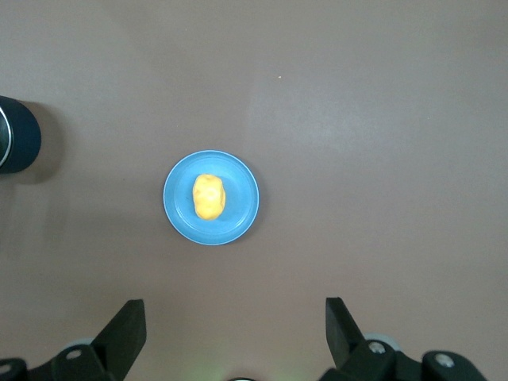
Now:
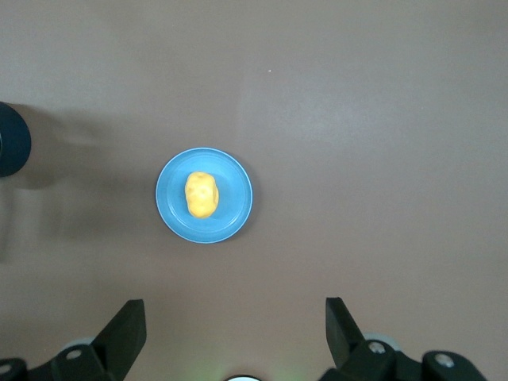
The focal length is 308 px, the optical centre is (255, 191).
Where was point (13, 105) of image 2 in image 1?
[24, 103]
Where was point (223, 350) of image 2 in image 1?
[224, 353]
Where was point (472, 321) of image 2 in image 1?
[472, 329]
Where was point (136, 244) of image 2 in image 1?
[141, 244]
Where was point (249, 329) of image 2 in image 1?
[251, 332]
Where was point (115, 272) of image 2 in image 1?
[119, 272]
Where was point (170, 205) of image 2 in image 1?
[177, 206]
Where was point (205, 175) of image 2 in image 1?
[213, 177]
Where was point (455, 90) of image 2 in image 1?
[459, 101]
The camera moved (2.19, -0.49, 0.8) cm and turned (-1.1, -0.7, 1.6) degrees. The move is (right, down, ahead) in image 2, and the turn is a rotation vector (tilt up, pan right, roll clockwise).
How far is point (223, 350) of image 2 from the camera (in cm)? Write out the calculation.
Same point in image 1: (224, 353)
Lens distortion: small
With the camera's turn undone = (224, 353) rotated by (1.1, 0.7, -1.6) degrees = (232, 346)
Shift in x = 232 - 223 = 9 px, too small to triangulate
Depth ≈ 70.9 cm
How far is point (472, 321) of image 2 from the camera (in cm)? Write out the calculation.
Same point in image 1: (472, 329)
Lens distortion: small
With the camera's turn undone = (472, 329) rotated by (1.1, 0.7, -1.6) degrees = (480, 317)
Shift in x = 480 - 472 = 8 px, too small to triangulate
Depth ≈ 68.2 cm
